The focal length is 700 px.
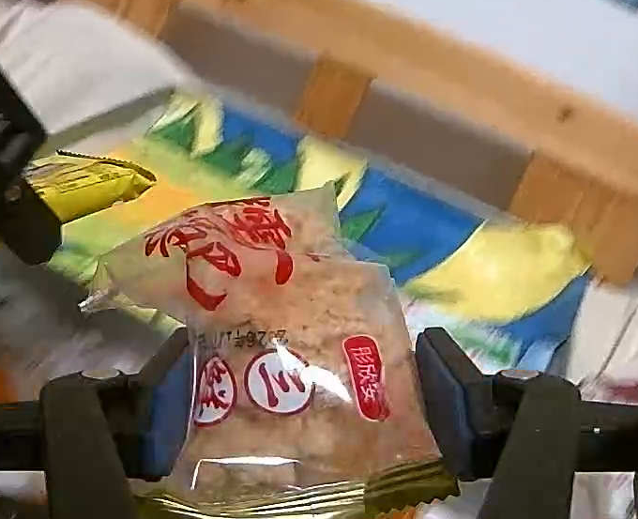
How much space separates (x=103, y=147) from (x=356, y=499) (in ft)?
1.397

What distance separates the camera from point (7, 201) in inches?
7.24

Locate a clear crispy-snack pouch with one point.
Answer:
(293, 355)

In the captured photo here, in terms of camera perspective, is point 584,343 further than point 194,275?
Yes

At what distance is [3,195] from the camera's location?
17.6 cm

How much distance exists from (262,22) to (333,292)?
45.0 centimetres

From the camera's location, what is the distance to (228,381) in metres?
0.136

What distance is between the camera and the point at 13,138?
6.39 inches

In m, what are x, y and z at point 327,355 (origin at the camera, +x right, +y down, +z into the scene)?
(0.002, 0.019, 0.142)

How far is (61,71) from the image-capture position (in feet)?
1.660

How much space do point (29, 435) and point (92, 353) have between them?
26.8 centimetres

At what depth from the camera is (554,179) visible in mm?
523

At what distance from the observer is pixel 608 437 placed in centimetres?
8.8

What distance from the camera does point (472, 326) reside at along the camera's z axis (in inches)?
17.11

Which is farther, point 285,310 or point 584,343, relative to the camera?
point 584,343

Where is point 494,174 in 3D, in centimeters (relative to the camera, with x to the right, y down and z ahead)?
(14.0, -6.6, 54.3)

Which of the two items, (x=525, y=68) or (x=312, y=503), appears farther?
(x=525, y=68)

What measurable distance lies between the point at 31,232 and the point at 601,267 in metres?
0.454
